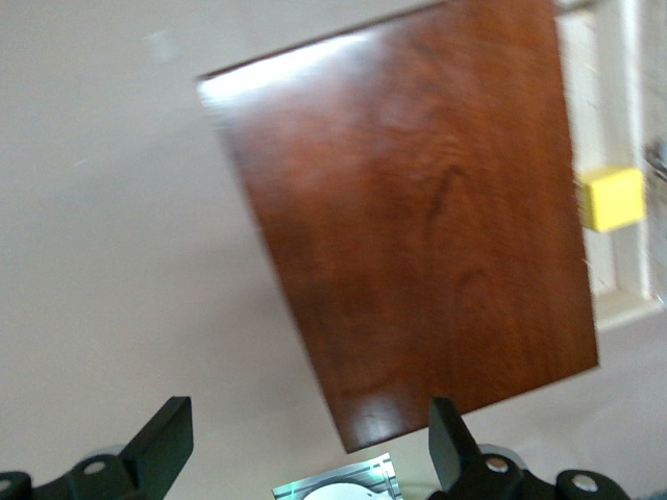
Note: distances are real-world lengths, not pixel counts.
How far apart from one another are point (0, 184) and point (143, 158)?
0.166m

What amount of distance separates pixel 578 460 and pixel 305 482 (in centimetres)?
47.0

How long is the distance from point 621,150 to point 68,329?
2.213 feet

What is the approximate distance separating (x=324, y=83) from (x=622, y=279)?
1.278 feet

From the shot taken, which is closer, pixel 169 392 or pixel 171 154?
pixel 171 154

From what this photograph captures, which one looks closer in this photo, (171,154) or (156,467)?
(156,467)

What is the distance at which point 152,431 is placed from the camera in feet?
0.403

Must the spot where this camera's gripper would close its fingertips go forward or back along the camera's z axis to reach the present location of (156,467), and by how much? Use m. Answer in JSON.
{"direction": "back", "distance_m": 0.043}

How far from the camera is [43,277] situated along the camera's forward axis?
503 millimetres

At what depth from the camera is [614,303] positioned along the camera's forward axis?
433mm

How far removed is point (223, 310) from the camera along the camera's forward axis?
0.542 meters

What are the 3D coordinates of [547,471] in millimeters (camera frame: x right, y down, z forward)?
(363, 373, 688)

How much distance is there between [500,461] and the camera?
104mm

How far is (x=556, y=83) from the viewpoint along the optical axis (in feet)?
0.979

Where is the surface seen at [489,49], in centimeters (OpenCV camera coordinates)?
(10.9, -14.7, 28.7)

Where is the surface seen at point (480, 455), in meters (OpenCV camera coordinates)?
(0.040, 0.056, 0.112)

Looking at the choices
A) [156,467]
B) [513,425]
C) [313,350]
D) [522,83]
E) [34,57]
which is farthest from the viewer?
[513,425]

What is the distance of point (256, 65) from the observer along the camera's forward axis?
0.897 ft

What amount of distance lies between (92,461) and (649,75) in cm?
46.3

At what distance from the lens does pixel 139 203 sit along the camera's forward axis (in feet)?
1.607

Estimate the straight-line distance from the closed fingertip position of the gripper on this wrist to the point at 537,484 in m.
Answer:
0.087

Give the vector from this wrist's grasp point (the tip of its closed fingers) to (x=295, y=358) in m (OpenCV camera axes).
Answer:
(-0.048, 0.086, 0.410)

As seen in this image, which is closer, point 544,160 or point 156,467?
point 156,467

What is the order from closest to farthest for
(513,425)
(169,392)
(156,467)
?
(156,467) → (169,392) → (513,425)

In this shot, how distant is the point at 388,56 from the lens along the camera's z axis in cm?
28.1

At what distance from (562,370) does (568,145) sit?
0.676ft

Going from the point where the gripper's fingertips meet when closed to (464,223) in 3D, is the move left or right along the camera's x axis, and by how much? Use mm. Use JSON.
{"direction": "right", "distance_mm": 112}
